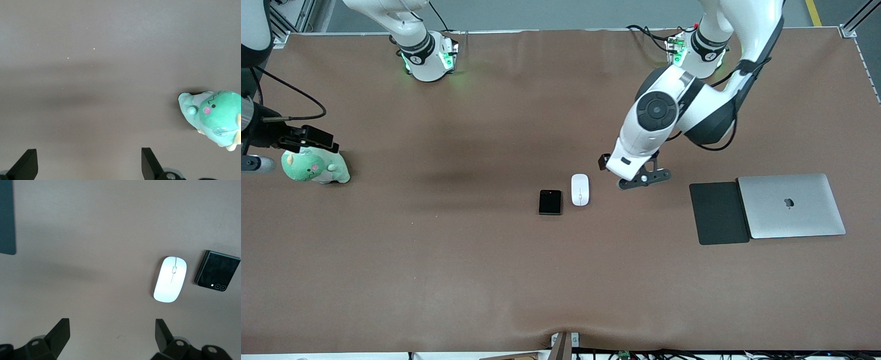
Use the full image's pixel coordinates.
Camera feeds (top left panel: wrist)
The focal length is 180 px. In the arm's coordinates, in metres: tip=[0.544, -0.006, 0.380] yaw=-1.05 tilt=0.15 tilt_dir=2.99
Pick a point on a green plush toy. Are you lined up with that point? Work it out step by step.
Green plush toy: at (217, 116)
Going straight down, the gripper lands at: (108, 77)
Gap right in the image ≈ 0.241 m
Gap up in the image ≈ -0.055 m
Image right, in the arm's axes = (cos(yaw), sin(yaw)) = (cos(-1.05), sin(-1.05)) = (0.498, -0.867)
Image up, in the arm's axes = (-sin(yaw), cos(yaw)) = (0.867, 0.498)
Move = gap right × image right + gap up × image up = 0.241 × (0.498, -0.867) + (-0.055) × (0.867, 0.498) = (0.072, -0.236) m
New position = tip + move = (0.544, -0.006) + (0.072, -0.236) = (0.616, -0.242) m
Length of the move = √(0.072² + (-0.236)²) = 0.247 m
Lined up (within 0.02 m)? 0.247 ≥ 0.02, so no
